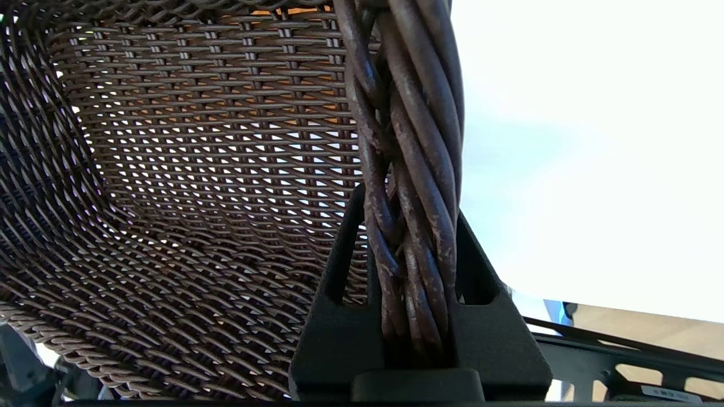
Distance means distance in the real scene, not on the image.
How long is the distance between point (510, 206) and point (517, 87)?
10.4 centimetres

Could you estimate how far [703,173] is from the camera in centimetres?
27.1

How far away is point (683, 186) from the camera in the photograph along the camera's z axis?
10.92 inches

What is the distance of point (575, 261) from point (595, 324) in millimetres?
62

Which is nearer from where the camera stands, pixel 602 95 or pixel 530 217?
pixel 602 95

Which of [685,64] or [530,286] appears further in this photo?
[530,286]

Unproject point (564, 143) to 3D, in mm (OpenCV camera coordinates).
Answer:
(168, -52, 303)

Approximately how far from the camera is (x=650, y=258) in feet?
0.982

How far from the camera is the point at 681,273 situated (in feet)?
0.964

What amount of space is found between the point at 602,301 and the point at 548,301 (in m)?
0.043

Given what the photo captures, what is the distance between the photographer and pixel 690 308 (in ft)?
0.976

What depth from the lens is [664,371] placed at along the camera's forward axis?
30.2 cm

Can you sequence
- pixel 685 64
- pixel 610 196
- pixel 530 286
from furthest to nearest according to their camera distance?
pixel 530 286 > pixel 610 196 > pixel 685 64

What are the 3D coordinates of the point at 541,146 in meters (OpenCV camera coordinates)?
(0.153, -0.051, 0.311)

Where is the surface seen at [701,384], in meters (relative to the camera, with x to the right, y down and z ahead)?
(0.273, 0.143, 0.294)

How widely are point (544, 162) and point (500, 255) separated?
9.7 centimetres

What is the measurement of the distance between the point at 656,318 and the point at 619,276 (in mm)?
46

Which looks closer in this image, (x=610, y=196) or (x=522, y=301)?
(x=610, y=196)

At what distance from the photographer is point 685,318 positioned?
0.301m

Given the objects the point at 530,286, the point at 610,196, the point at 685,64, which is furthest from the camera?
the point at 530,286

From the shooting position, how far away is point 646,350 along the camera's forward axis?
311 millimetres

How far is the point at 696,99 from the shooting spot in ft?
0.856

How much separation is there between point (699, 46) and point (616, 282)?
189 mm
